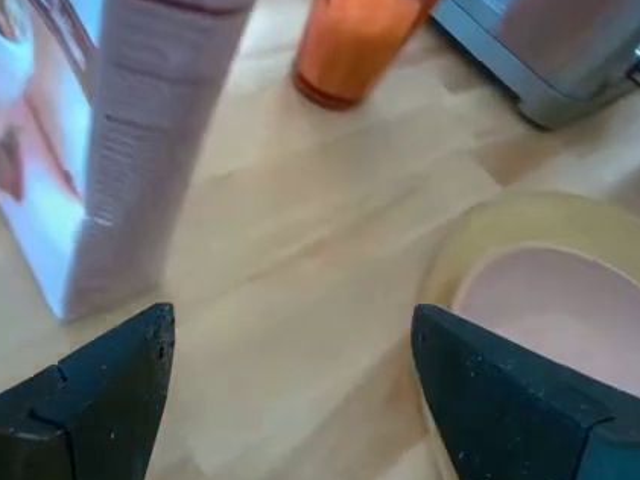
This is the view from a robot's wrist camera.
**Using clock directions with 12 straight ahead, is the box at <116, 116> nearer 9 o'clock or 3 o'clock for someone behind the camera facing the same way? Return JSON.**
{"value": "9 o'clock"}

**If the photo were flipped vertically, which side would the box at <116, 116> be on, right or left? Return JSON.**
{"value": "left"}

